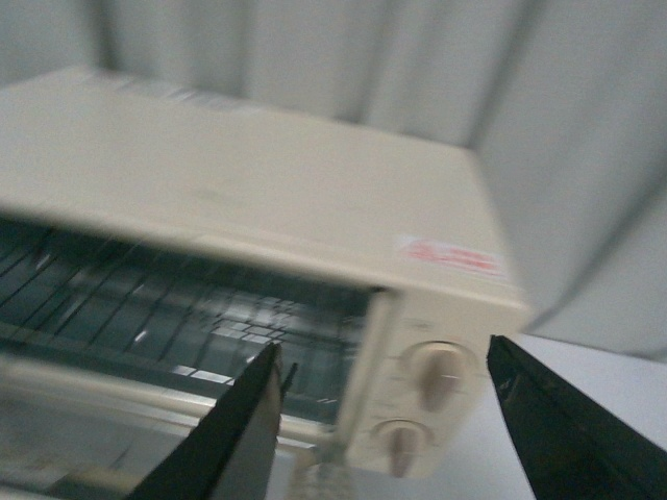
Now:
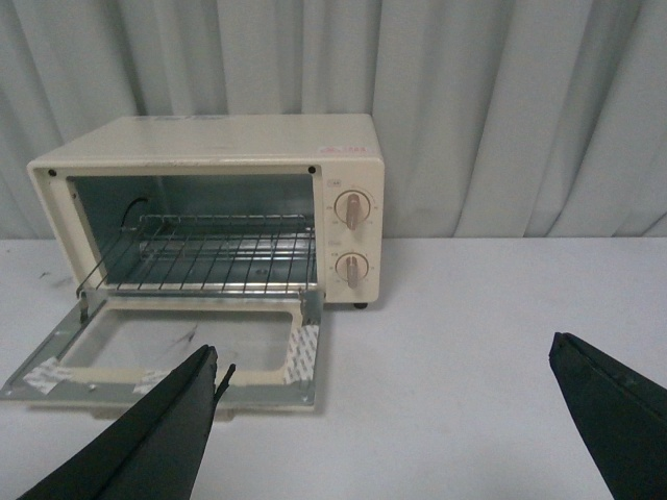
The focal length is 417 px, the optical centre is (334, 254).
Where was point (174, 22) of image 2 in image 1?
out of view
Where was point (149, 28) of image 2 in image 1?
out of view
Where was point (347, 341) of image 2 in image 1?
hidden
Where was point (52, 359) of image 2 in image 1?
out of view
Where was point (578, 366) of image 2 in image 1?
on the gripper
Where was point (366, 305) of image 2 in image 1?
hidden
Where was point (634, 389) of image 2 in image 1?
on the gripper
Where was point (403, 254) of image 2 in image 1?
hidden
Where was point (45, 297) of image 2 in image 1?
hidden
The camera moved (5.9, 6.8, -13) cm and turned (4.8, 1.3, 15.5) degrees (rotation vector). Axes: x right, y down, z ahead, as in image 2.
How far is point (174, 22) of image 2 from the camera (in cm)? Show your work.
Match in image 1: out of view, so can't triangulate
Estimated depth ≈ 48.7 cm
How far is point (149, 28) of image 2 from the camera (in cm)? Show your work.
Match in image 1: out of view, so can't triangulate
Estimated depth ≈ 51.8 cm
